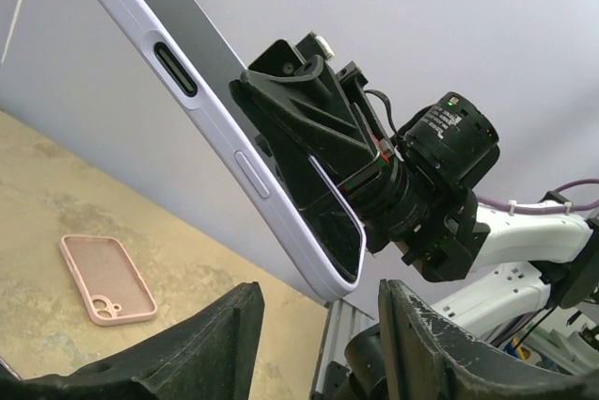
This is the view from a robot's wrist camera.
Q: How far is the pink case seen at x=113, y=289 from the end effector fingertips, in centimeters?
A: around 44.5 centimeters
Q: I want to know the distance between the gripper fingertips and the phone seen at x=168, y=29. Give it in centimeters.
A: around 10.1 centimeters
